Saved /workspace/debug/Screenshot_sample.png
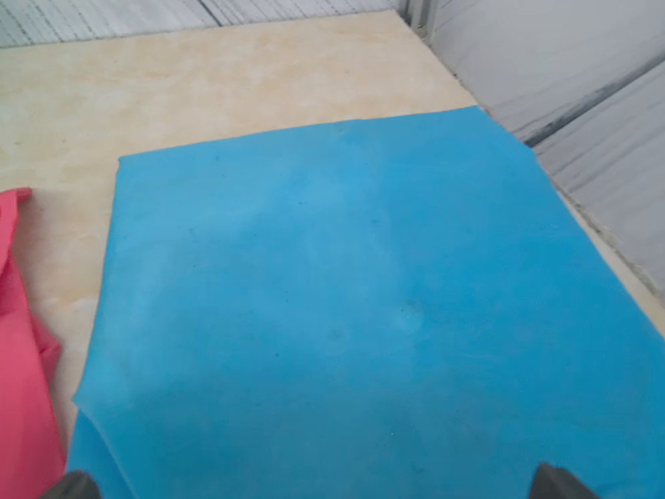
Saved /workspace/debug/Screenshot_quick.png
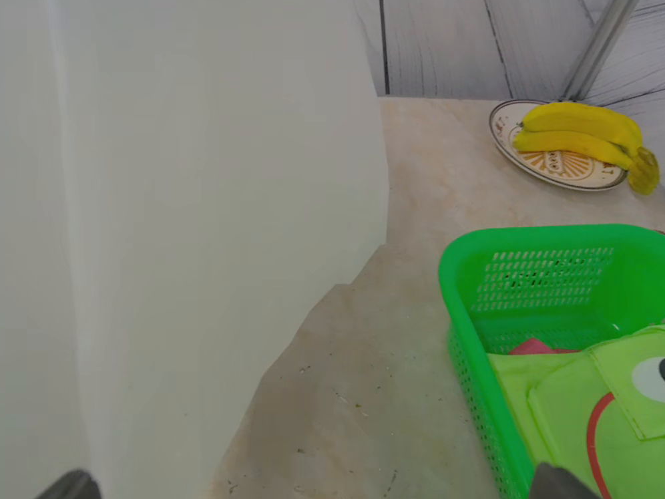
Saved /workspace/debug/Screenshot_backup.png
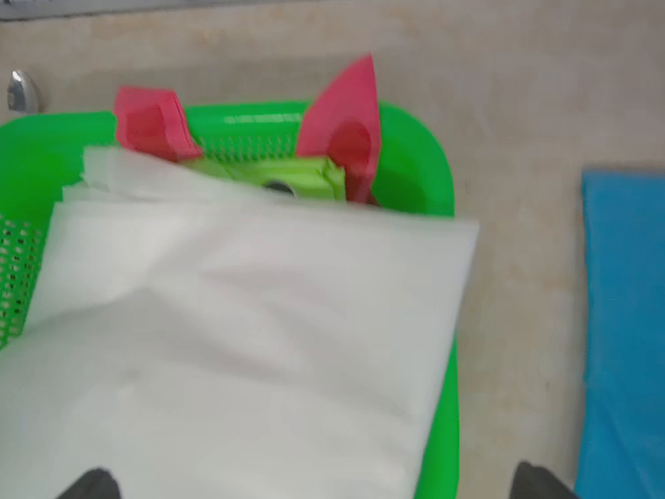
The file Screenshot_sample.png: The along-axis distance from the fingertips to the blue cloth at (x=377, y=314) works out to 90 millimetres.
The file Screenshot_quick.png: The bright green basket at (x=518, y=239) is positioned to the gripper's right.
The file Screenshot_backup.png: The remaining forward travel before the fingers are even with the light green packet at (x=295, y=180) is 229 millimetres.
